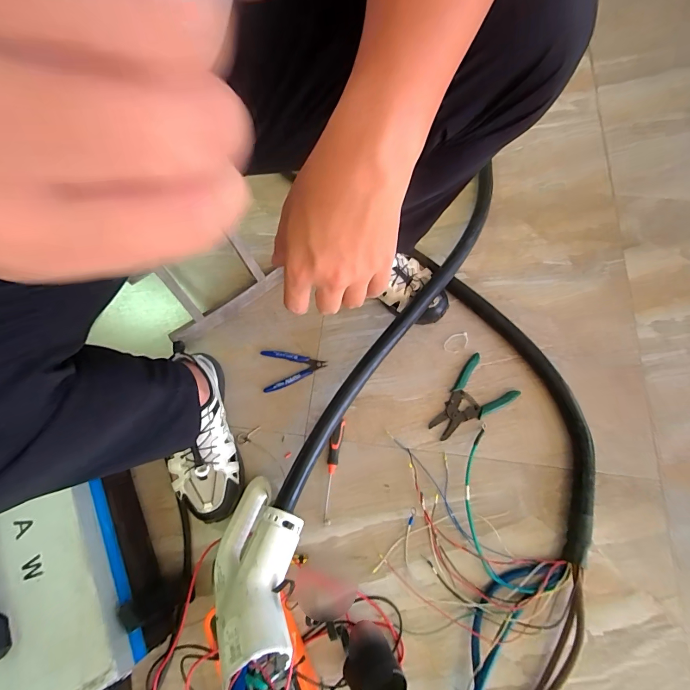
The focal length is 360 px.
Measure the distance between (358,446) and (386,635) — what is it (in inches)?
10.78

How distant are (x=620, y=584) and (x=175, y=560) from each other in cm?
70.0

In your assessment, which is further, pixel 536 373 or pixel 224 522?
pixel 536 373

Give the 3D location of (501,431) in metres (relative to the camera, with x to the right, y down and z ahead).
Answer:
(0.278, 0.154, 0.644)

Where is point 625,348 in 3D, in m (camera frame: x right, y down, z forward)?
(0.538, 0.006, 0.694)

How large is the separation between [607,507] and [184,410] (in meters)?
0.68

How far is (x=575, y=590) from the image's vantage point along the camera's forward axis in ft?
1.75

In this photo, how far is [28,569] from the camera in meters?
0.43

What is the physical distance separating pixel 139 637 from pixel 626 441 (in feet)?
2.57

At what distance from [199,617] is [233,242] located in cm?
63.1

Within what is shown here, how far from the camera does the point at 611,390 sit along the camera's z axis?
660 millimetres

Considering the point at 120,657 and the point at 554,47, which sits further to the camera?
the point at 120,657

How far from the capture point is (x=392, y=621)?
1.774 feet

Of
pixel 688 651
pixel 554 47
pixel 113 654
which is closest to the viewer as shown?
pixel 554 47

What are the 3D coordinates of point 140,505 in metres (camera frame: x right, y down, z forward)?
(-0.331, 0.260, 0.584)

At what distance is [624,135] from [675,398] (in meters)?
0.65

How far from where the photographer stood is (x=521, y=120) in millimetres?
341

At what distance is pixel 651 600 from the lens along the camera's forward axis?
56.1cm

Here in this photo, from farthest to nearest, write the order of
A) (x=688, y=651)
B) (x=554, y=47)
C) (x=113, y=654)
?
(x=688, y=651) > (x=113, y=654) > (x=554, y=47)

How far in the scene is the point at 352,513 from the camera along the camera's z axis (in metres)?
0.59

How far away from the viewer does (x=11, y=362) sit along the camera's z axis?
0.22 meters

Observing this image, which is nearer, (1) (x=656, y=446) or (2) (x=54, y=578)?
(2) (x=54, y=578)

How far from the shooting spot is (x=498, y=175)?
2.808 feet
